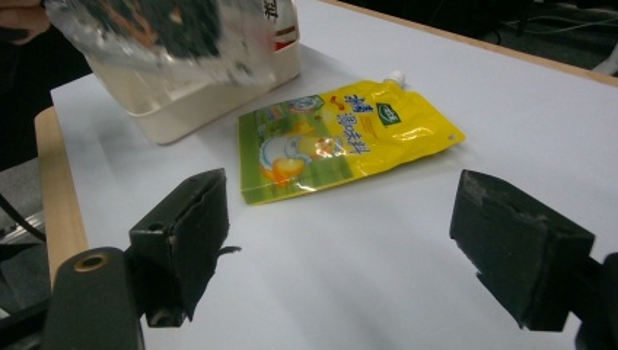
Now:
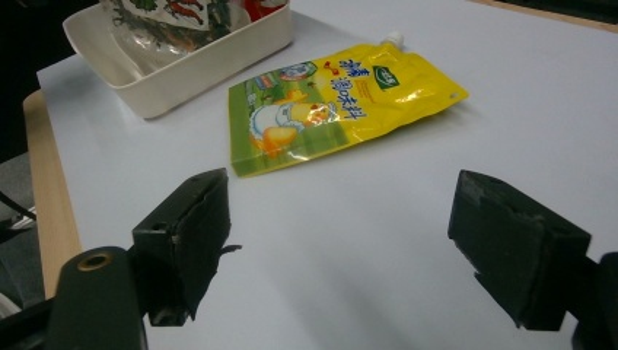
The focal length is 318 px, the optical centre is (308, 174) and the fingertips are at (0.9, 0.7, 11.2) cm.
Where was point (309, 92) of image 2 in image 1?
[316, 126]
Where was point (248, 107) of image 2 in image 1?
[258, 137]
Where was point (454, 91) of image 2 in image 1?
[451, 132]
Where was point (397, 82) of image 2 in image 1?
[398, 119]
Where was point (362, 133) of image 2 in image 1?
[366, 167]
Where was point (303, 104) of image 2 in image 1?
[311, 137]
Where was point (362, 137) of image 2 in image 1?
[366, 172]
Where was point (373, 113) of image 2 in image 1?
[376, 148]
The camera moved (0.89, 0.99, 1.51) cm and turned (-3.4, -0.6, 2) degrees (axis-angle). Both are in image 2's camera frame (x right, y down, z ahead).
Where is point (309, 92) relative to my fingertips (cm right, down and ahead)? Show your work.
Same point in image 1: (316, 126)
Lens distortion: small
With the camera's turn undone = (316, 126) rotated by (3.4, 0.6, -2) degrees = (317, 106)
Disparity in y = 106 - 92 = 14 px
Pixels from centre = 106 - 174 = -68 px
Depth = (focal length · move down - pixels from centre · move ahead) / disparity = (318 · 0.99 - (-68) · 1.51) / 14 = (314.82 - (-102.68)) / 14 = 417.5 / 14 = 29.8 cm
Right of the camera = (x - centre x) · depth / focal length = (309 - 308) · 29.8 / 318 = 0.1 cm
Down from the camera = (y - centre y) · depth / focal length = (92 - 174) · 29.8 / 318 = -7.7 cm
From the fingertips = (right, down, depth) - fingertips = (0.1, -7.7, 29.8) - (0.9, 0.7, 11.2) = (-0.8, -8.4, 18.6) cm
Between the fingers? no
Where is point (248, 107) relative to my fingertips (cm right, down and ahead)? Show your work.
Same point in image 1: (258, 137)
Lens distortion: small
With the camera's turn undone = (258, 137) rotated by (3.4, 0.6, -2) degrees = (259, 120)
Disparity in y = 120 - 107 = 13 px
Pixels from centre = 120 - 174 = -54 px
Depth = (focal length · move down - pixels from centre · move ahead) / disparity = (318 · 0.99 - (-54) · 1.51) / 13 = (314.82 - (-81.54)) / 13 = 396.36 / 13 = 30.5 cm
Right of the camera = (x - centre x) · depth / focal length = (248 - 308) · 30.5 / 318 = -5.8 cm
Down from the camera = (y - centre y) · depth / focal length = (107 - 174) · 30.5 / 318 = -6.4 cm
From the fingertips = (right, down, depth) - fingertips = (-5.8, -6.4, 30.5) - (0.9, 0.7, 11.2) = (-6.7, -7.1, 19.3) cm
Between the fingers? no
